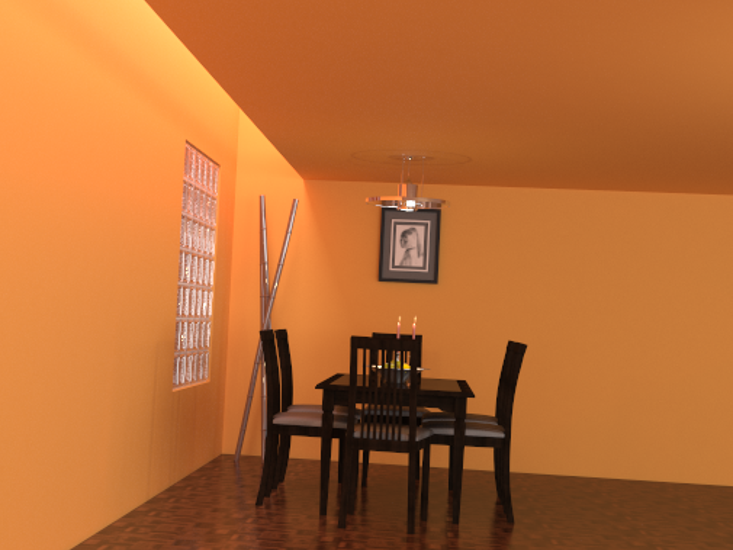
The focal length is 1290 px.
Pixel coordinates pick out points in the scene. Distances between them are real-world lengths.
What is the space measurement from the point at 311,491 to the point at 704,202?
3.06 m

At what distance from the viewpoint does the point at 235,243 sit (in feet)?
26.1

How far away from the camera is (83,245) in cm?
452

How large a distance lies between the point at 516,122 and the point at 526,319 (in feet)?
8.71

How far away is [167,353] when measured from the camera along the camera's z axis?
610cm

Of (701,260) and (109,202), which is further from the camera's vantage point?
(701,260)

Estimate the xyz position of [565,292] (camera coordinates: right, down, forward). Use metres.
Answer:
(1.19, 0.10, 7.84)

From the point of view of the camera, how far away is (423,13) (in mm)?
3540

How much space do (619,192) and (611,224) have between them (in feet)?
0.64

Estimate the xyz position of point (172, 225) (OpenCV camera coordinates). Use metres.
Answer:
(-0.92, -0.23, 6.06)

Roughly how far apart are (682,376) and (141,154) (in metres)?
3.88

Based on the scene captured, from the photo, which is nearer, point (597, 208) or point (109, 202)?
point (109, 202)

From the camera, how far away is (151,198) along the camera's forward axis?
5.60 metres

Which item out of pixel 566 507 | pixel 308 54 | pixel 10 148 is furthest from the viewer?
pixel 566 507

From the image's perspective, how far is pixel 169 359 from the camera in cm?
614

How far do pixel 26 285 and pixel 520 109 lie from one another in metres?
2.12

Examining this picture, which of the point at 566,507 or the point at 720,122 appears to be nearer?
the point at 720,122

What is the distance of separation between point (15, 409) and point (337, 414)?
8.09ft

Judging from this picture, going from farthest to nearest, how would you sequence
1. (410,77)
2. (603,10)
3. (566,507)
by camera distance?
(566,507) > (410,77) > (603,10)

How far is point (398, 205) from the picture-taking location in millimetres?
6605

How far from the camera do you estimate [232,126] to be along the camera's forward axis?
25.4 ft

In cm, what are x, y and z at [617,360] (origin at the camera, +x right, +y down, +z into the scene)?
(149, 51, 782)

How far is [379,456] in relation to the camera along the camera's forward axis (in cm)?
786
